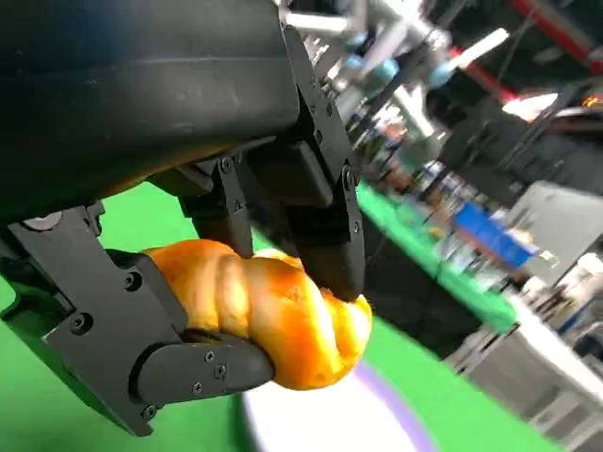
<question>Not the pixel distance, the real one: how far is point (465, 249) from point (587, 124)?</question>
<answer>The direct distance between point (465, 249) and point (587, 124) works out to 5.27 meters.</answer>
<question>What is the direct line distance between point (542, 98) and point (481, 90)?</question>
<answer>A straight line from point (542, 98) to point (481, 90) would be 0.80 meters long.</answer>
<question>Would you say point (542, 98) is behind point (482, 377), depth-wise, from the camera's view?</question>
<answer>yes</answer>
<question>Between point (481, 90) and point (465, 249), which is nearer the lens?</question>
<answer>Depth-wise, of point (465, 249) and point (481, 90), the nearer is point (465, 249).</answer>
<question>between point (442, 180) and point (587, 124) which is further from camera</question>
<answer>Depth comparison of point (442, 180) and point (587, 124): the farther is point (587, 124).</answer>
